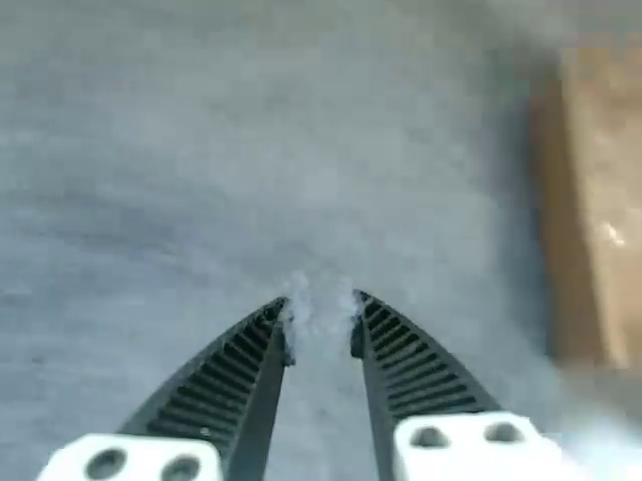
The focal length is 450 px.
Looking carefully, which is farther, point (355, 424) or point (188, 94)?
point (188, 94)

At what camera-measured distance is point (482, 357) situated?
0.214m

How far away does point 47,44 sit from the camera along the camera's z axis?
0.866 ft

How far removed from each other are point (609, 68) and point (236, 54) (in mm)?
194

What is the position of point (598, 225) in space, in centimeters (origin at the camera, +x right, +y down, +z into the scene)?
(11.9, -0.6, 19.5)

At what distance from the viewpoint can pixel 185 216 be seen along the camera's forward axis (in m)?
0.235

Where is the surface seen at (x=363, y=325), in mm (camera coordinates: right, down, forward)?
(11, 22, 117)

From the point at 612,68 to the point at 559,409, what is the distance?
165 millimetres

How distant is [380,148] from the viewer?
24.3 centimetres

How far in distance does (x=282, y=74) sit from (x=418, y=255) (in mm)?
127

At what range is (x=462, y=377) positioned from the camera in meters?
0.093

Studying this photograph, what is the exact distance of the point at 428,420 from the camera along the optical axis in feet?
0.261

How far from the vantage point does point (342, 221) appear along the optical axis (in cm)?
23.3

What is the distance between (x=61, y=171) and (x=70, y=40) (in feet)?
0.272

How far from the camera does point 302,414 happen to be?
210mm

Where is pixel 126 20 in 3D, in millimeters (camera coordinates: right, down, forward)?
(-114, -129, 268)

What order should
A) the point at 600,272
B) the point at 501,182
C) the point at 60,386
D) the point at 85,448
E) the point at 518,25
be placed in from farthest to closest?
the point at 518,25
the point at 501,182
the point at 60,386
the point at 600,272
the point at 85,448

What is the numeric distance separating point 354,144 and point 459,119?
0.194 feet

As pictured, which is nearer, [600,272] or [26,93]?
[600,272]

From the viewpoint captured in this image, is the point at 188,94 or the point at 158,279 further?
the point at 188,94

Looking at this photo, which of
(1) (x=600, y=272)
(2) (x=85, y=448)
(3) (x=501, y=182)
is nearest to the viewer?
(2) (x=85, y=448)

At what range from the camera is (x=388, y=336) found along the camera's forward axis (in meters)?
0.110

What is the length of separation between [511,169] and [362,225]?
84mm
